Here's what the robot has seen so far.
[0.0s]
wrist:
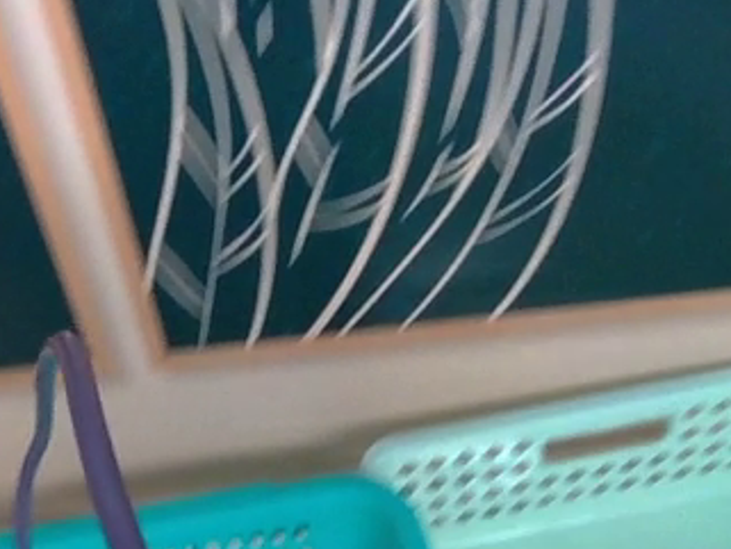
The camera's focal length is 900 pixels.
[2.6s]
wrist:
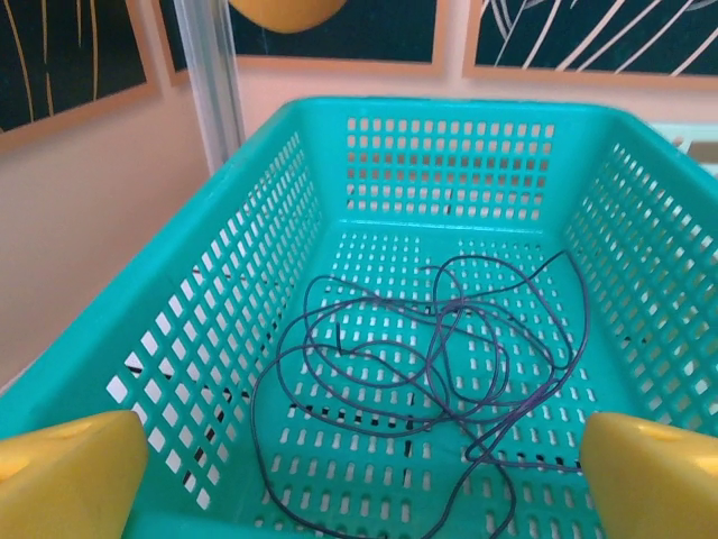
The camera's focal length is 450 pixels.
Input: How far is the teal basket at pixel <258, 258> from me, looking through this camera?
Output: About 0.256 metres.
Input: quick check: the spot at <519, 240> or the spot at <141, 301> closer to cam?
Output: The spot at <141, 301>.
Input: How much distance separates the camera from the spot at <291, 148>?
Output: About 0.326 metres.
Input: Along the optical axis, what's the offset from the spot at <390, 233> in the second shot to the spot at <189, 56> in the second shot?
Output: About 0.078 metres.
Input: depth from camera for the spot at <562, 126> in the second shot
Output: About 0.343 metres.
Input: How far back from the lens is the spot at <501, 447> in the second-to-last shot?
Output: About 0.468 metres.
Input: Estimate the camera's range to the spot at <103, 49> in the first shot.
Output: About 0.377 metres.
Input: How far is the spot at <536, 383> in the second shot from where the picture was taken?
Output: About 0.251 metres.
